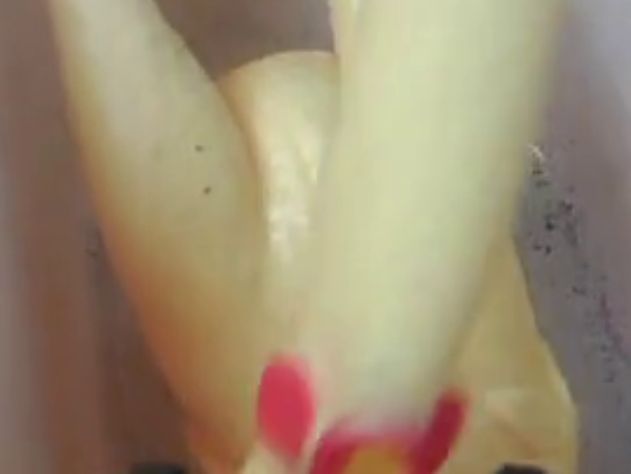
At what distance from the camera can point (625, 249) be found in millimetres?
319

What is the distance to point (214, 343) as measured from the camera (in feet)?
0.641

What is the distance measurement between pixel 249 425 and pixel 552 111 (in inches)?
7.08

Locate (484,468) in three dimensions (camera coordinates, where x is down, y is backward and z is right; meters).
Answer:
(0.047, -0.233, 0.034)

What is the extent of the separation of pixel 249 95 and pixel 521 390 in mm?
93

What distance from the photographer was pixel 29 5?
199mm

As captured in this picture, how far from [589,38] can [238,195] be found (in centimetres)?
15.2

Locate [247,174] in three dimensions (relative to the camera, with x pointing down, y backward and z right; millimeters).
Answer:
(-11, -195, -12)

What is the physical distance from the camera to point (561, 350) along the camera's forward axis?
32.2 centimetres

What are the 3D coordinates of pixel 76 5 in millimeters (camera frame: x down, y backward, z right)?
(-40, -201, -41)

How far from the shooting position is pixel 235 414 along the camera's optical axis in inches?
7.60

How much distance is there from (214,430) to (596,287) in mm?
166

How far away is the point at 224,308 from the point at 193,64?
0.153 ft

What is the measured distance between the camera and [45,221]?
0.619ft

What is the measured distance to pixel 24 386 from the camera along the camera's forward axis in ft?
0.526

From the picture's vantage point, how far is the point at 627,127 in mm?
308

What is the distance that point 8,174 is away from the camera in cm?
17.7
